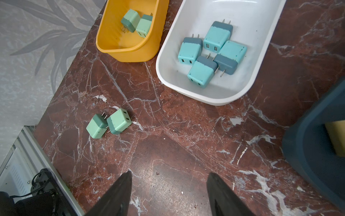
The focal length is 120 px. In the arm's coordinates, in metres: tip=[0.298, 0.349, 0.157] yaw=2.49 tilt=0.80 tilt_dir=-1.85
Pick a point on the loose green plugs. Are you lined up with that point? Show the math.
Loose green plugs: pixel (119, 120)
Where the gripper would land if it went straight down: (197, 158)
Offset right in the picture ≈ -0.164 m
Offset up in the picture ≈ 0.071 m
Picture right, in the arm's axes = (cos(yaw), sin(yaw)) = (cos(2.49), sin(2.49)) = (-0.795, 0.606)
Picture up, in the arm's axes = (-sin(yaw), cos(yaw)) = (-0.606, -0.795)
Move = offset right × picture right + offset up × picture up = -0.164 × (-0.795, 0.606) + 0.071 × (-0.606, -0.795) = (0.087, -0.156) m
Goal = tip + move = (0.298, 0.349) + (0.087, -0.156) = (0.385, 0.193) m
Distance to move = √(0.087² + (-0.156)²) = 0.179 m
Lined up (within 0.02 m)? 0.179 ≥ 0.02, so no
